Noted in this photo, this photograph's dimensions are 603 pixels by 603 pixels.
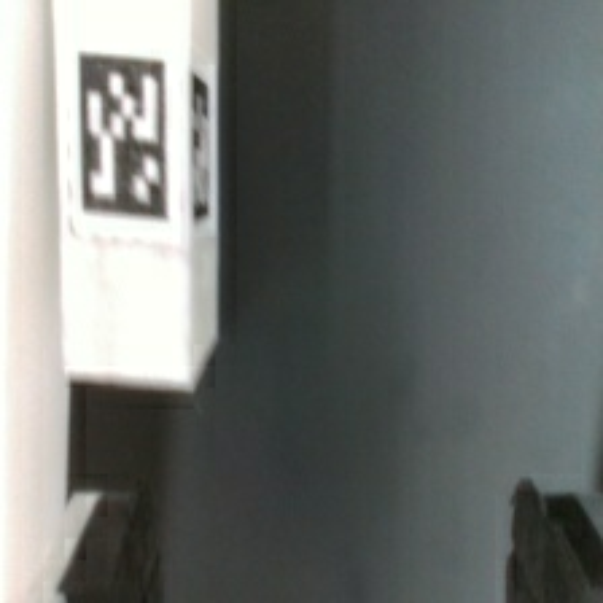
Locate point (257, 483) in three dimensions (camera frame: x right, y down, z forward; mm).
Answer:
(-15, 33, 133)

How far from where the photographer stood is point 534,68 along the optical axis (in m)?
0.120

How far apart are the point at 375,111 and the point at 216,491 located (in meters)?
0.081

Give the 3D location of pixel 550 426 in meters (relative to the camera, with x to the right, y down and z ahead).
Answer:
(0.076, 0.023, 0.132)

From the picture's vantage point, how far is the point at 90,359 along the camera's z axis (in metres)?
0.095

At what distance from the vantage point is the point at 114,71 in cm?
9.0

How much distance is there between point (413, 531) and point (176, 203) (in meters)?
0.093

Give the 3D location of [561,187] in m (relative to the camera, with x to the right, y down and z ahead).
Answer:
(0.074, -0.018, 0.123)

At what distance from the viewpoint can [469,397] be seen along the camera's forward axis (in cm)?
13.2

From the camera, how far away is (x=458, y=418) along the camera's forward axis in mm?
132

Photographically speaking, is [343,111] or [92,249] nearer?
[92,249]

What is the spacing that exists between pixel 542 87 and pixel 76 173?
121 mm

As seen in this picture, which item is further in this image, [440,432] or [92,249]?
[440,432]

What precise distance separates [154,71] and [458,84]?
0.270ft

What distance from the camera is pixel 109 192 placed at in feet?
0.301

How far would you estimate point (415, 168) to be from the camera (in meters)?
0.124

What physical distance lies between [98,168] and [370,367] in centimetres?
8.0

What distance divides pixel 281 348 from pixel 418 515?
53mm

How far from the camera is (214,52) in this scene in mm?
116

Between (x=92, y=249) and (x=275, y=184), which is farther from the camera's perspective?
(x=275, y=184)

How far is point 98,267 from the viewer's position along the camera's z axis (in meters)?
0.093
